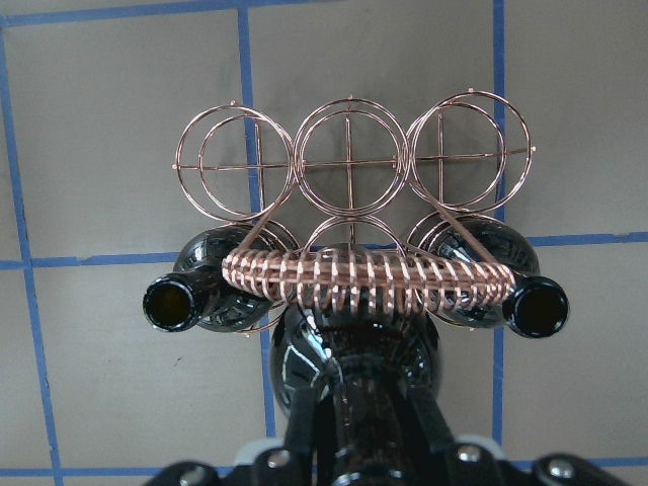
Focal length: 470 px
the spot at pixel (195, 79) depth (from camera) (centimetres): 45.0
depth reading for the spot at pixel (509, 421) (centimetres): 48.8
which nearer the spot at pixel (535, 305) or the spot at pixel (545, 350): spot at pixel (535, 305)
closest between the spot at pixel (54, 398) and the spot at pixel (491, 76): spot at pixel (491, 76)
